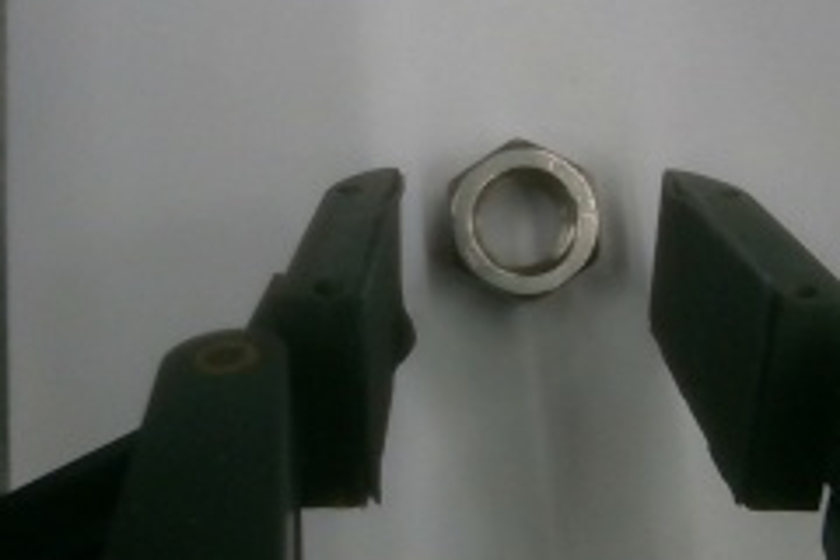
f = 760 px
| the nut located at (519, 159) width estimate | 0.021 m |
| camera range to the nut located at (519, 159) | 0.108 m |
